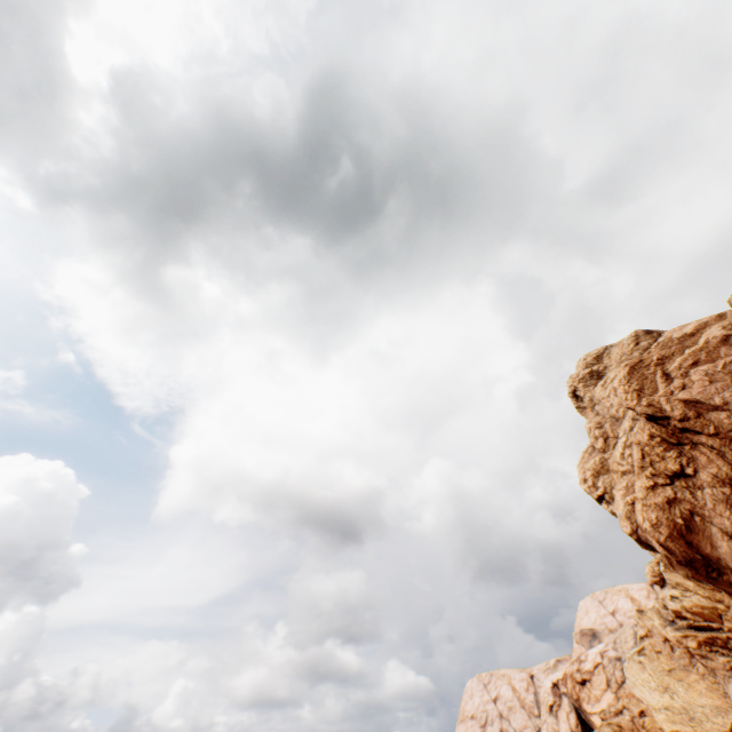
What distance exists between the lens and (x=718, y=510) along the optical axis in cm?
1608

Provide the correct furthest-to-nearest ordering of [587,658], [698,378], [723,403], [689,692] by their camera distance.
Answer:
[587,658]
[689,692]
[698,378]
[723,403]

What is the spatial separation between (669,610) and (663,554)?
153 feet

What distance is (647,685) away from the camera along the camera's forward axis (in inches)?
2173

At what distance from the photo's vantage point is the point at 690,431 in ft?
56.5

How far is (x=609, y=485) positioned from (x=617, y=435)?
3.17m

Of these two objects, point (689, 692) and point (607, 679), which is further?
point (607, 679)

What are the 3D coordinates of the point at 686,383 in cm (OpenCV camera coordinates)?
(1539, 85, 1756)

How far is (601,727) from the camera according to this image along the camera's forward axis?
60.5 meters

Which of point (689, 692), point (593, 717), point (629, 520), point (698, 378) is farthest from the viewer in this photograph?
point (593, 717)

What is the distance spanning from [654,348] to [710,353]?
2424 mm

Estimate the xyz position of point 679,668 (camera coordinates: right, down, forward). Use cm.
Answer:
(4420, 4259, 5153)

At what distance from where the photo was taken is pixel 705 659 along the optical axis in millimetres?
46125

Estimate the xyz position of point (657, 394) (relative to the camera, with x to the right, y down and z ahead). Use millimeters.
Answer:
(14713, 1416, 18500)

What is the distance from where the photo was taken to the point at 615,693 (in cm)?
6731

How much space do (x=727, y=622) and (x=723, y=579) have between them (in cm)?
4315

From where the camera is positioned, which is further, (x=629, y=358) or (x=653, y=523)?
(x=629, y=358)

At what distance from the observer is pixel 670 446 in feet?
59.6

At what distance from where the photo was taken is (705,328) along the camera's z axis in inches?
727

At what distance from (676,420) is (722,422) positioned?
1.80 meters

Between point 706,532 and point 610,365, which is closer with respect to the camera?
point 706,532

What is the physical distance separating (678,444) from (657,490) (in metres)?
2.52

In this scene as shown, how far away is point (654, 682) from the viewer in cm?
5425
